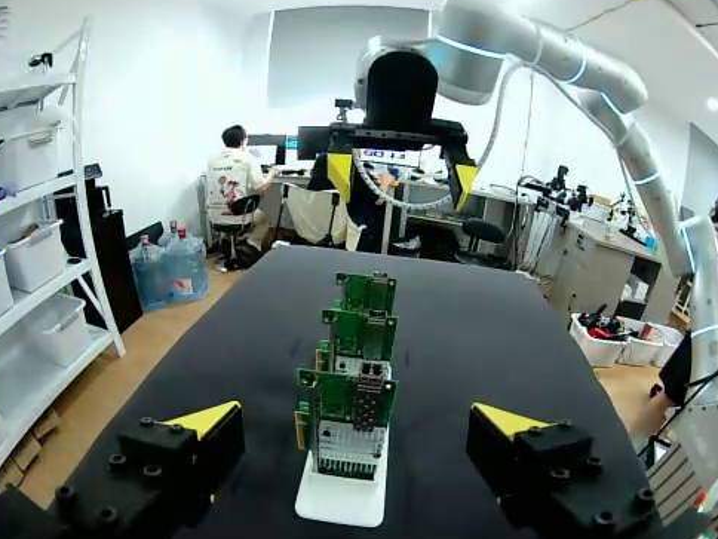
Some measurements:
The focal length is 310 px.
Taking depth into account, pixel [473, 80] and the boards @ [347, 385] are 39cm apart.
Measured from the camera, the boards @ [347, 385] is 19cm away.
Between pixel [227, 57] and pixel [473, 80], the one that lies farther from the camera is pixel [227, 57].
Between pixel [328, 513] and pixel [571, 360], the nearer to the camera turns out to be pixel [328, 513].
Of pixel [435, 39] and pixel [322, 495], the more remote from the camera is pixel [435, 39].
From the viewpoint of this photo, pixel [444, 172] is 273cm away.
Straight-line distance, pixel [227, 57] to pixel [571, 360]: 354cm.
